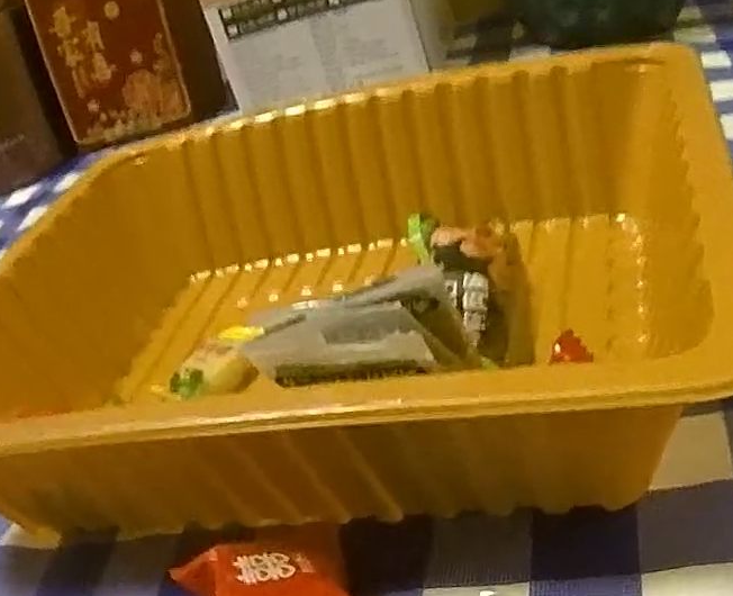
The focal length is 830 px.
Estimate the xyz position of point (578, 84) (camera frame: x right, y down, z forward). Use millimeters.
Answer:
(78, -85, 316)

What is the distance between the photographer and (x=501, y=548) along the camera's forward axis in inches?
8.09

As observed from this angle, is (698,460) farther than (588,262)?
No

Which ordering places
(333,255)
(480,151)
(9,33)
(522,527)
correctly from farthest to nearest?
(9,33), (333,255), (480,151), (522,527)

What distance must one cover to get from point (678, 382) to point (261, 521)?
0.440ft

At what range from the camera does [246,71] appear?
21.65 inches

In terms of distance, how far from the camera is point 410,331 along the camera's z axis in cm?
17.5

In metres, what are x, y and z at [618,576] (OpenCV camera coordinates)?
(0.060, 0.066, 0.187)

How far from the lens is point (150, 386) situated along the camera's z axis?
0.328 m

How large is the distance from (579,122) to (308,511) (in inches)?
7.36

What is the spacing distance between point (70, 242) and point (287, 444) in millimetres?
198

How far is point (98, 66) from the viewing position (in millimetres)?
593

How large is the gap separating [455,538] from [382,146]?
0.613 ft

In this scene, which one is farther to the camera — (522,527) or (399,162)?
(399,162)

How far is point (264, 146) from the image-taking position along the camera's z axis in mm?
365

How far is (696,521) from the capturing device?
0.636ft

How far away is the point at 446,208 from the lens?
0.350 m

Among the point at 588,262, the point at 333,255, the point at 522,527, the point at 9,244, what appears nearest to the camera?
the point at 522,527

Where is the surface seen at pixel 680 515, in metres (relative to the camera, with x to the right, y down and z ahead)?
(0.079, 0.054, 0.197)

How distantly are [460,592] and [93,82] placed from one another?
20.60 inches

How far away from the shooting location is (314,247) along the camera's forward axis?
1.226ft

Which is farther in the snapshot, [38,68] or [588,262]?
[38,68]

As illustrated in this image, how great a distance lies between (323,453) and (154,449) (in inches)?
1.77
